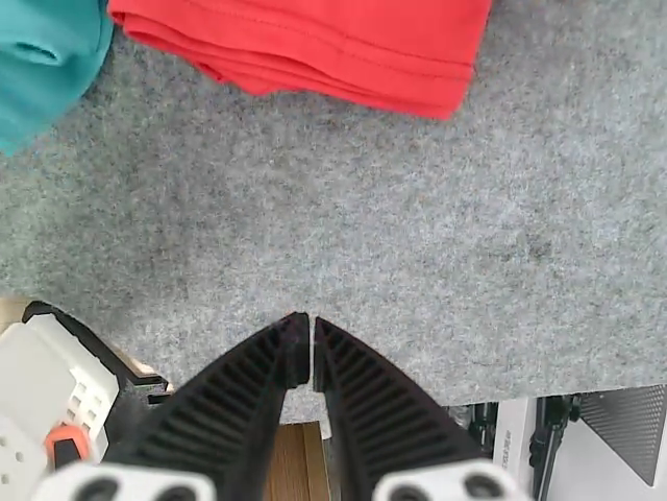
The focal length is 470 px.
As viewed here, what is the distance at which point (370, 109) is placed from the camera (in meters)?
0.224

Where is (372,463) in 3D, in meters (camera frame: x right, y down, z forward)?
(0.005, 0.037, 0.081)

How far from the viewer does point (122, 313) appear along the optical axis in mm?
242

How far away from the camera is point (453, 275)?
0.863ft

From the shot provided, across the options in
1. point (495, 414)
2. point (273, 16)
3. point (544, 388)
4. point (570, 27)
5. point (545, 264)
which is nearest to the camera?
point (273, 16)

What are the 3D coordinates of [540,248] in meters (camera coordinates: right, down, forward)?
(0.110, -0.001, 0.264)

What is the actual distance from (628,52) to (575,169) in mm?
60

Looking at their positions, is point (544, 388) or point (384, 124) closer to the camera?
point (384, 124)

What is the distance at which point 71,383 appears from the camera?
0.234 m

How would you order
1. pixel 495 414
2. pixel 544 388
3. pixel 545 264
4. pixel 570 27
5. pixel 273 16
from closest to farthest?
pixel 273 16 < pixel 570 27 < pixel 545 264 < pixel 544 388 < pixel 495 414

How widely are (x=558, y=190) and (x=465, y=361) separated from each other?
11.2 cm

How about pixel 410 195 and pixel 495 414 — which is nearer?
pixel 410 195

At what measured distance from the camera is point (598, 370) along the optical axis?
0.302m

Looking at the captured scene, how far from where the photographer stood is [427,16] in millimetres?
186

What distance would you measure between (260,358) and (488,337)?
0.663ft

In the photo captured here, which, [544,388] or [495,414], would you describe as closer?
[544,388]

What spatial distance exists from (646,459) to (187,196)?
0.994 m

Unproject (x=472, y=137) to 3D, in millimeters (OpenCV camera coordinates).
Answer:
(65, -57, 236)

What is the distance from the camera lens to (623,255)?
0.273 meters

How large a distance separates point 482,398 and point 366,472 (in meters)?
0.240

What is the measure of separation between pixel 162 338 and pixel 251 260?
0.213 feet

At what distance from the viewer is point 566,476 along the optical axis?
1100 millimetres

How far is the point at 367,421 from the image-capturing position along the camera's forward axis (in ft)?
0.303
